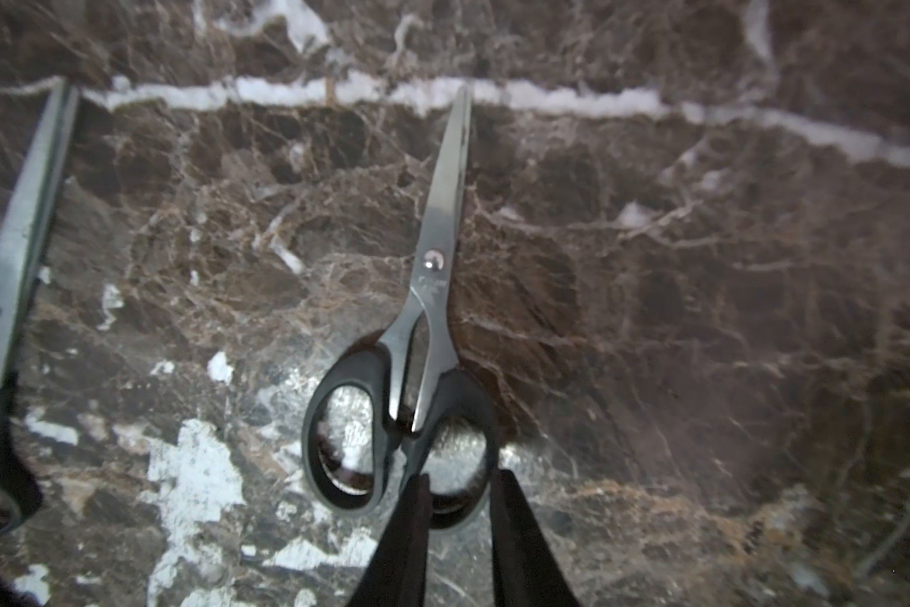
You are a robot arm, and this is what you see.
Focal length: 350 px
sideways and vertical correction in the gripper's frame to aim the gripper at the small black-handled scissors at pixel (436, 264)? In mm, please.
In the gripper's own frame, pointing the fingers straight at the small black-handled scissors at pixel (436, 264) calls for a shift of 5mm to the left and 52mm up.
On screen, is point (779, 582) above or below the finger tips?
In the shot, point (779, 582) is below the finger tips.
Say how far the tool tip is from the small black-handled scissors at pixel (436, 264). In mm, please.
The Euclidean distance from the gripper fingertips to the small black-handled scissors at pixel (436, 264) is 59mm.
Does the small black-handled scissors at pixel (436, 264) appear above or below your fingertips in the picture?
The small black-handled scissors at pixel (436, 264) appears above the fingertips in the picture.
